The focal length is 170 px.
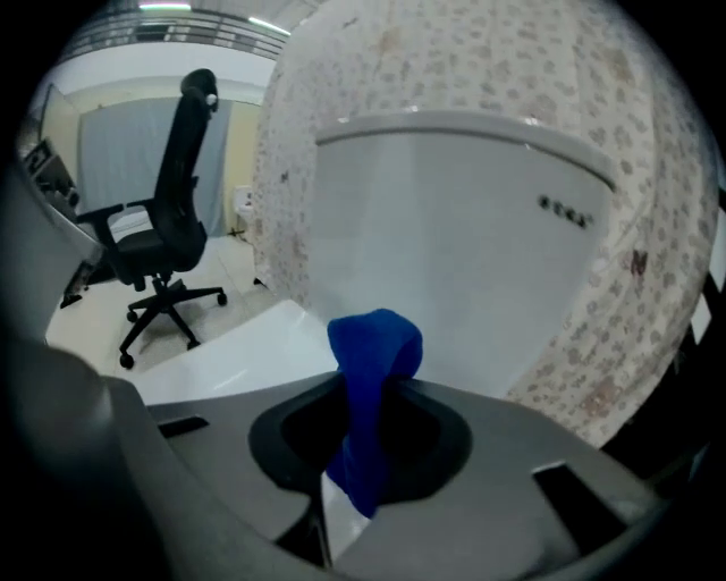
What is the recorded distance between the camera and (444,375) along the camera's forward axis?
19.1 centimetres

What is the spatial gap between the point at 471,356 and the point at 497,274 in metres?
0.095

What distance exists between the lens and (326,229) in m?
0.240

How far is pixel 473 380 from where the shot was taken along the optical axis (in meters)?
0.168

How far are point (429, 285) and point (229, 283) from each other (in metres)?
1.319

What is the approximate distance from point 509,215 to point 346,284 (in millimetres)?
207

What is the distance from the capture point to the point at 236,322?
2.463ft

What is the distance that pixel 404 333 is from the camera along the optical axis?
0.101 meters

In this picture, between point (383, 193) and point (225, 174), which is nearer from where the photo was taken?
point (383, 193)

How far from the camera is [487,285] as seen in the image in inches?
5.28

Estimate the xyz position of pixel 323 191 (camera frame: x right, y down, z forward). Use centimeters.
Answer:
(-5.8, -13.6, 21.7)

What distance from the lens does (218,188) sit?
4.774 ft

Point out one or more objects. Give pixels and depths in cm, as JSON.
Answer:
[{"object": "white tank", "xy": [454, 238], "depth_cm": 14.0}, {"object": "blue cloth", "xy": [371, 373], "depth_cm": 9.0}, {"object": "lid", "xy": [238, 354], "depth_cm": 19.5}]

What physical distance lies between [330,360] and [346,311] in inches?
3.25

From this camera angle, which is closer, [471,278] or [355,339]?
[355,339]

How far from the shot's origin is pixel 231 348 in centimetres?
19.9

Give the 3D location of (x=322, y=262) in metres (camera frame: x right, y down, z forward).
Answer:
(-0.069, -0.041, 0.269)

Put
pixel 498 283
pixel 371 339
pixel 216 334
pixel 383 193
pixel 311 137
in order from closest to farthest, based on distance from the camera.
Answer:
pixel 371 339 → pixel 498 283 → pixel 383 193 → pixel 311 137 → pixel 216 334
